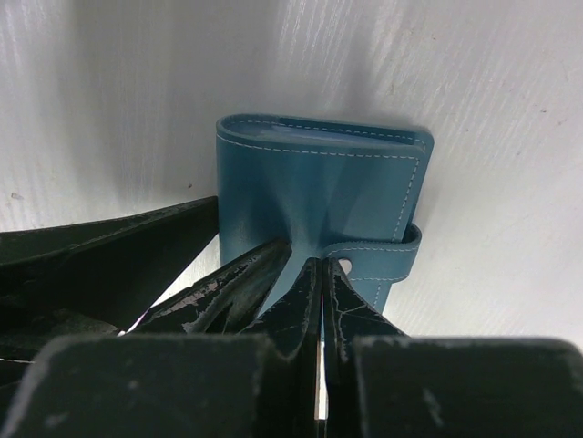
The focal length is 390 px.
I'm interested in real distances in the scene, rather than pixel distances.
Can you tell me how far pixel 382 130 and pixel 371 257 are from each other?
0.048m

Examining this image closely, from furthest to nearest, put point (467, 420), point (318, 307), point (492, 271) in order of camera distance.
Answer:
point (492, 271), point (318, 307), point (467, 420)

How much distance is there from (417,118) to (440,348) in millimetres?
123

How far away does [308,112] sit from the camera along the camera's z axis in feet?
0.462

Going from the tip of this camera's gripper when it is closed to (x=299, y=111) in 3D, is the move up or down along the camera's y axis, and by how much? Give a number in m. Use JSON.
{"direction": "up", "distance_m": 0.055}

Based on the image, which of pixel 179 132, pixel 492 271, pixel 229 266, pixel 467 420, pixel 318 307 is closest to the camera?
pixel 467 420

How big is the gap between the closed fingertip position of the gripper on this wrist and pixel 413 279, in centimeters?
6.5

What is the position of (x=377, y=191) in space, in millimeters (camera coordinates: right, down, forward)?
(30, -10, 136)

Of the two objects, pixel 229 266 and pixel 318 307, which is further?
pixel 229 266

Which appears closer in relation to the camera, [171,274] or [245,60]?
[245,60]

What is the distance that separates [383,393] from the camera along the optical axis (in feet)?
0.101

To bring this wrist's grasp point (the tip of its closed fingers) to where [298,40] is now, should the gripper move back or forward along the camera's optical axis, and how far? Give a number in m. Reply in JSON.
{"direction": "back", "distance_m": 0.022}

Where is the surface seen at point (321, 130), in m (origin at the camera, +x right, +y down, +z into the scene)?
(0.011, -0.032, 0.141)

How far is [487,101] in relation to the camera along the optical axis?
0.445 feet

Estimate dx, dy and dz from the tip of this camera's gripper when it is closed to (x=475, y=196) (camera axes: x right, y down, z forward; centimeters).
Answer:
(6.6, -2.7, 1.1)

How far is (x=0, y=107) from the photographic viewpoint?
14.4 centimetres

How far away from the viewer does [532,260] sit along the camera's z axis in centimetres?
18.0

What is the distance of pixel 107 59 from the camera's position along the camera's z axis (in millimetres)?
133

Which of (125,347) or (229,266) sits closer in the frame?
(125,347)

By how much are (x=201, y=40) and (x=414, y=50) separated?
0.069 metres

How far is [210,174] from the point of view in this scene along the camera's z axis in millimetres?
158

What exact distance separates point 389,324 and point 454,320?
0.485ft

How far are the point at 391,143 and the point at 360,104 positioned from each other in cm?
2.0

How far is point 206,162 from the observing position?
0.154 metres

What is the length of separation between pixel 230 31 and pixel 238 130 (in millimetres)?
31

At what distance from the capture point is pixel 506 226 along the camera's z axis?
0.169 metres

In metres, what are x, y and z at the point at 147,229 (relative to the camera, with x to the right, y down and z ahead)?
(-0.046, 0.003, 0.131)
